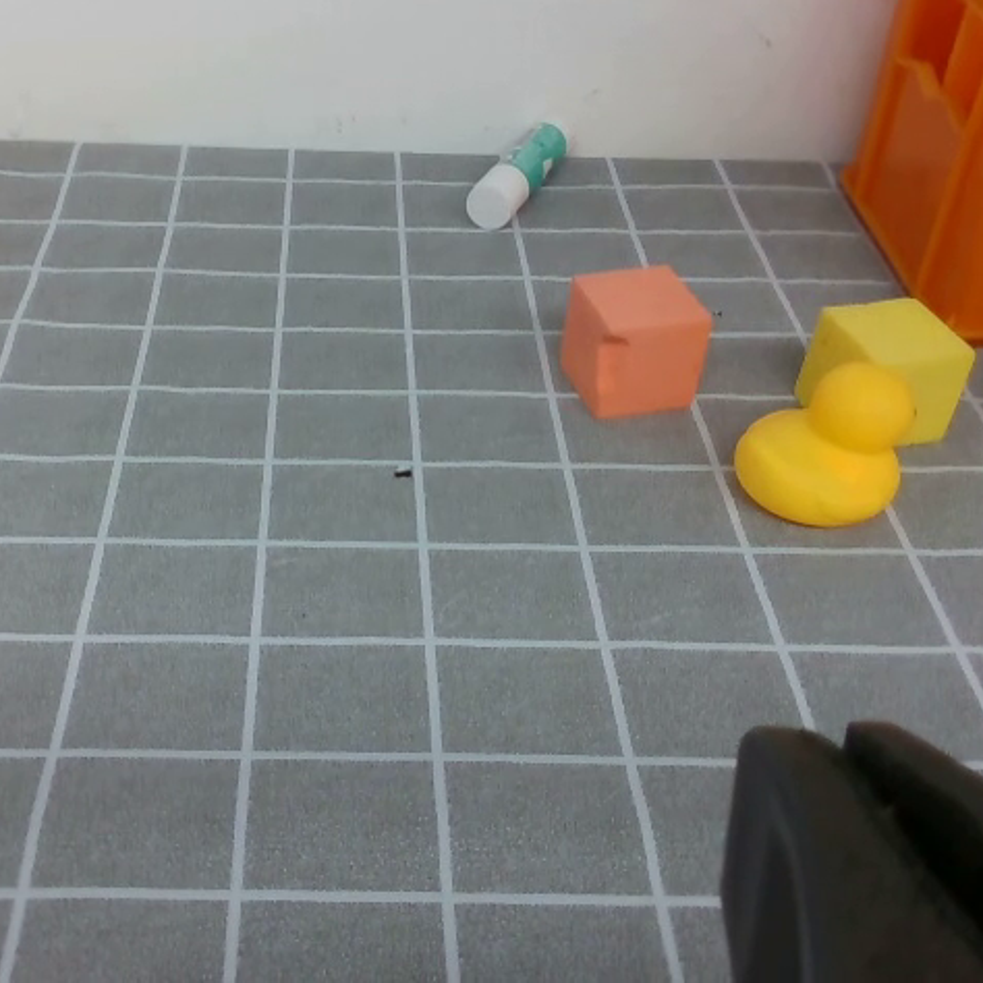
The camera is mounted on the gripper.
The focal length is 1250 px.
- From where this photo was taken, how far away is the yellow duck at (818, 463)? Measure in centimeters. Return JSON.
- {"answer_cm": 38.2}
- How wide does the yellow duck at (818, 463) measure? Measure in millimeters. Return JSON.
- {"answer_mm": 38}
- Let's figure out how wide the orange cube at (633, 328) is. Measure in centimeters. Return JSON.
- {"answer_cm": 5.1}
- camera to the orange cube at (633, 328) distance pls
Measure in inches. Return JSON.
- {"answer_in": 16.1}
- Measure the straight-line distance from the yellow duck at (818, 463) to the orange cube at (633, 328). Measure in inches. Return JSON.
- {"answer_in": 2.8}
